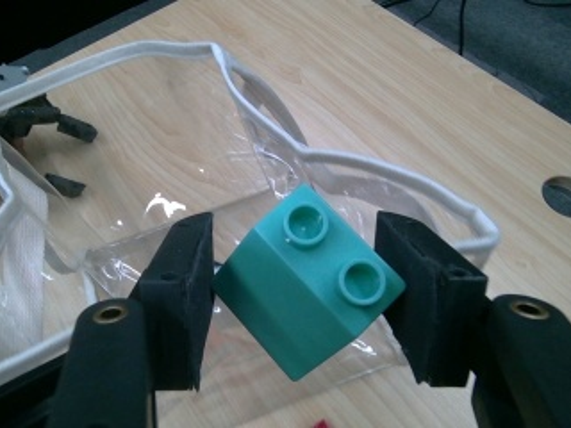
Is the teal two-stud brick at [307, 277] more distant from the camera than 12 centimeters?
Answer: No.
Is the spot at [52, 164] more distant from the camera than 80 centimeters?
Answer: No.
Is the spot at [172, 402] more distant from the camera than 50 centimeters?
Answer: No.
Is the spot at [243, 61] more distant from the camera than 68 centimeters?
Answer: No.
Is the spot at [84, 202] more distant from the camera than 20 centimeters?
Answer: Yes.
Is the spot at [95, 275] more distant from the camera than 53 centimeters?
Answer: No.
